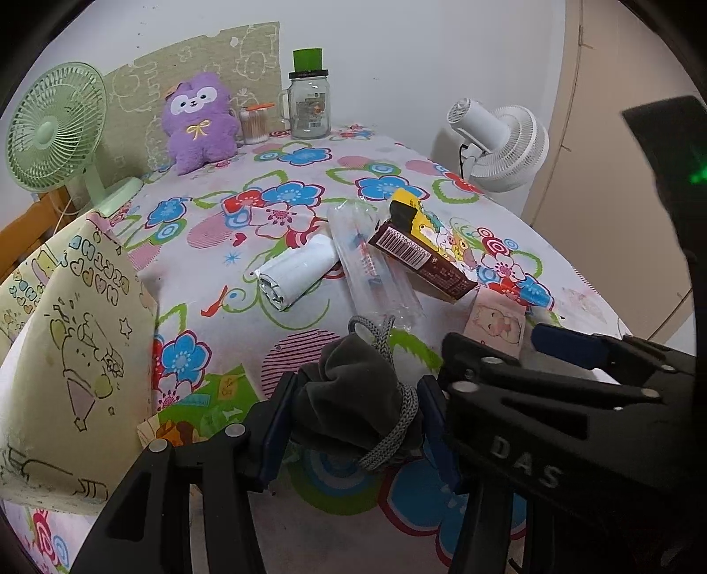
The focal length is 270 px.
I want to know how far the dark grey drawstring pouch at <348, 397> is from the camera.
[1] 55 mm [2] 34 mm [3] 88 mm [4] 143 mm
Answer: 3
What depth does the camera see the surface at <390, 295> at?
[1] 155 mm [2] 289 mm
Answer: 1
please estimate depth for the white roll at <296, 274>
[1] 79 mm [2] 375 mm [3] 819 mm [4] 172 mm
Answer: 4
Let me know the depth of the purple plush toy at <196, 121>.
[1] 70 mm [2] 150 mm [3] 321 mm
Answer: 3
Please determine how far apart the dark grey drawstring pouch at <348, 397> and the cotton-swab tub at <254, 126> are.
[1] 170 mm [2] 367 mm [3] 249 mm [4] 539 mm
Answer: 4
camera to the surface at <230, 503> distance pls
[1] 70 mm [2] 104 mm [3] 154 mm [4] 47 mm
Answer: 4
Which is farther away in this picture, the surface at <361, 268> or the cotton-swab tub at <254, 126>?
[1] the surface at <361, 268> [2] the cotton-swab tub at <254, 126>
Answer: 2
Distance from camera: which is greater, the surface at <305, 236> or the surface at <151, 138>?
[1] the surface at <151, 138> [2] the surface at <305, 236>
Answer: 1
